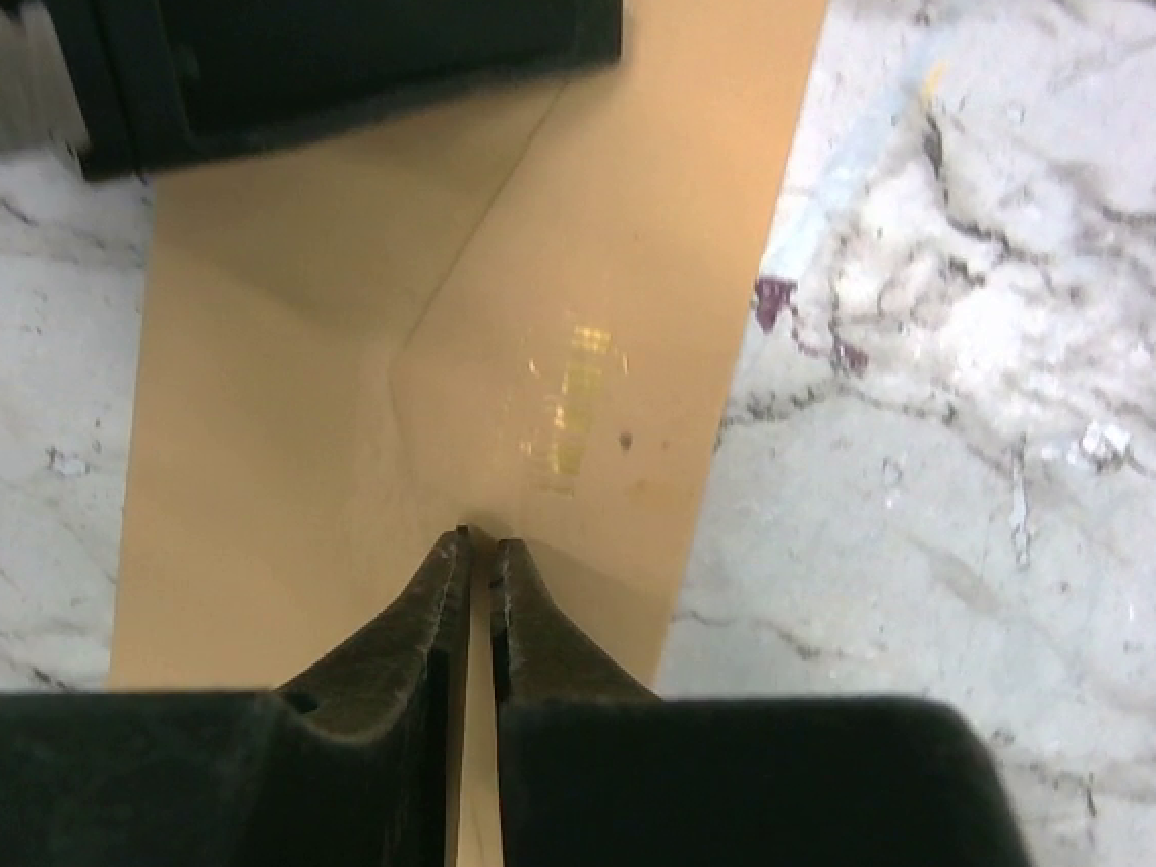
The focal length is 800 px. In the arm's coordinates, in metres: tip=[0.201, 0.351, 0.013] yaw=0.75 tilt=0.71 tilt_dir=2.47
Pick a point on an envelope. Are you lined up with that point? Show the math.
Envelope: at (463, 312)
Spot straight below the gripper: (494, 553)
Offset right in the image ≈ -0.004 m
Offset up in the image ≈ 0.045 m
Image right, in the arm's axes = (cos(yaw), sin(yaw)) = (cos(0.75), sin(0.75)) = (0.732, 0.682)
Image up, in the arm's axes = (-sin(yaw), cos(yaw)) = (-0.682, 0.732)
Move = offset right × image right + offset up × image up = -0.004 × (0.732, 0.682) + 0.045 × (-0.682, 0.732) = (-0.034, 0.030) m
Goal = tip + move = (0.201, 0.351) + (-0.034, 0.030) = (0.167, 0.381) m
Distance to move = √((-0.034)² + 0.030²) = 0.045 m
Lined up (within 0.02 m)? 0.045 ≥ 0.02, so no
